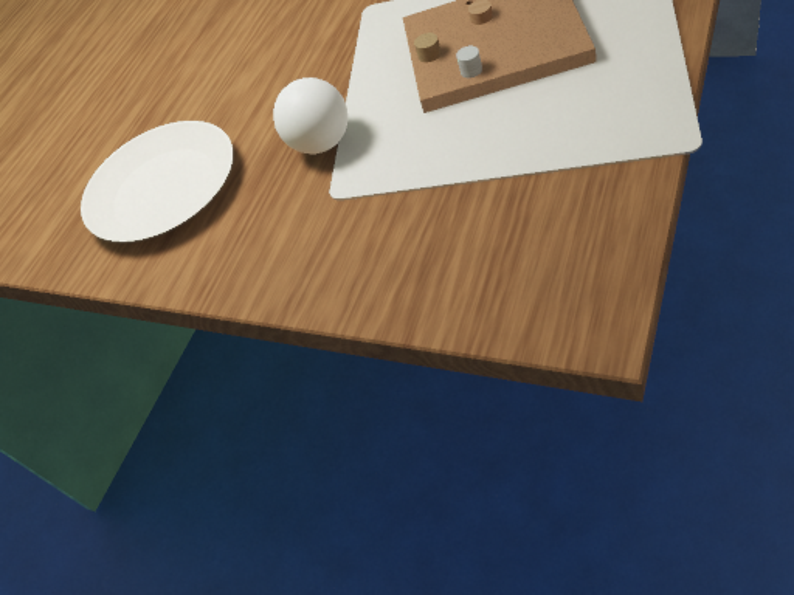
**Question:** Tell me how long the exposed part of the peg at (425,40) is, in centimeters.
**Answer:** 1.6

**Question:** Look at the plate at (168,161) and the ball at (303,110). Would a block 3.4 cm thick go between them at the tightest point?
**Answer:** Yes

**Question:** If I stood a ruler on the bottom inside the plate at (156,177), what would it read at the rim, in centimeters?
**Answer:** 1.4

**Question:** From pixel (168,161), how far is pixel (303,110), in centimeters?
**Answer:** 18.1

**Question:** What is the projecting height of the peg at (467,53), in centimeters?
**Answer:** 1.9

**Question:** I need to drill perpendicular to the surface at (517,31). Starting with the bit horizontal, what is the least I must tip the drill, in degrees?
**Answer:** 90

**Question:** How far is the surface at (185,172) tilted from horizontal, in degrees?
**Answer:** 0

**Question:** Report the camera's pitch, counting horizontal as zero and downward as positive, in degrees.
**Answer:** 50

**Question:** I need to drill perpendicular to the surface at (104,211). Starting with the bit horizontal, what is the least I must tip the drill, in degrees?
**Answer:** 61

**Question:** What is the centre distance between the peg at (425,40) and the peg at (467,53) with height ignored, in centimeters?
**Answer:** 5.4

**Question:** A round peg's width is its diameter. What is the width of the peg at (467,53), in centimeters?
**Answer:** 2.0

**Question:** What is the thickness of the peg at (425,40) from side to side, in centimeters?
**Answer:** 2.3

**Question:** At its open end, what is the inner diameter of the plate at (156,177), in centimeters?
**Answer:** 15.0

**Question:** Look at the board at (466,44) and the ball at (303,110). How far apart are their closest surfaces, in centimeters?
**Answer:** 6.6

